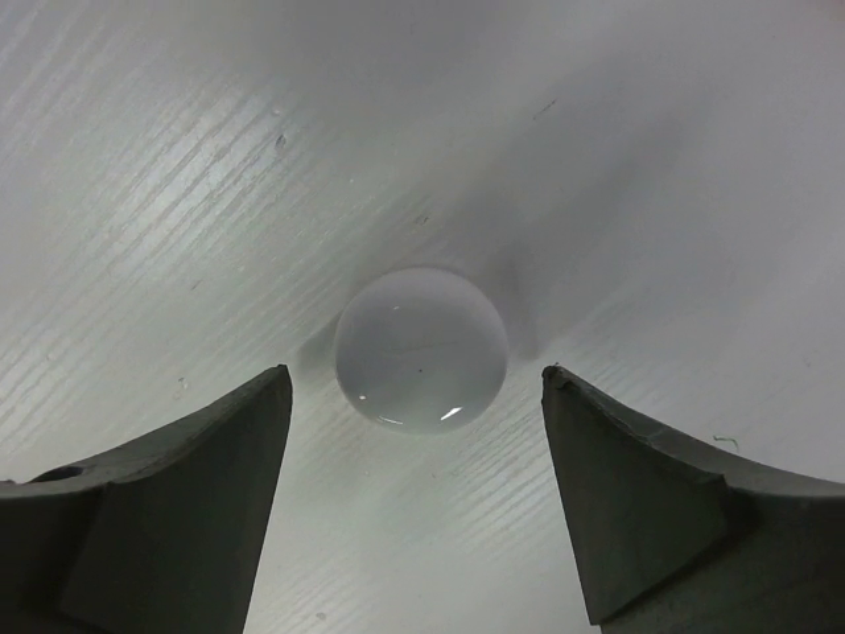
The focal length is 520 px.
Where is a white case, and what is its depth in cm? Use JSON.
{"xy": [420, 349], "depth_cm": 14.0}
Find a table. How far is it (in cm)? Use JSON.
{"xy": [634, 159], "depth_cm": 13.8}
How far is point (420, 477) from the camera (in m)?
0.17
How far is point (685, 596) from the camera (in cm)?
7.3
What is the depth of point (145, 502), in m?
0.07
